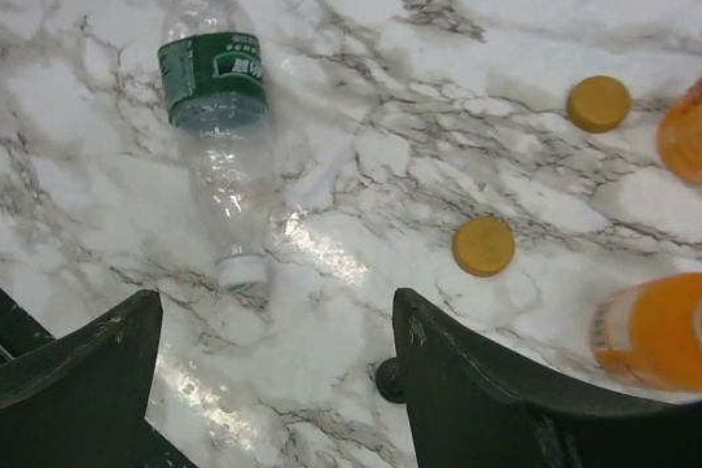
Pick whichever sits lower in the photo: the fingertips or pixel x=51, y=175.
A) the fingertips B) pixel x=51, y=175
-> A) the fingertips
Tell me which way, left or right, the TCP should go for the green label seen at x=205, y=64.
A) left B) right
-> A) left
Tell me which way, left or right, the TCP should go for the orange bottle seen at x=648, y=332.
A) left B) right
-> B) right
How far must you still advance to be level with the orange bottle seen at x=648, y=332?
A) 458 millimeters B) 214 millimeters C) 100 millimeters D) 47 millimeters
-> D) 47 millimeters
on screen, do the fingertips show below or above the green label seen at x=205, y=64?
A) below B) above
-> A) below
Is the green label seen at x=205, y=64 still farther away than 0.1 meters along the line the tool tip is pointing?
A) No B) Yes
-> B) Yes
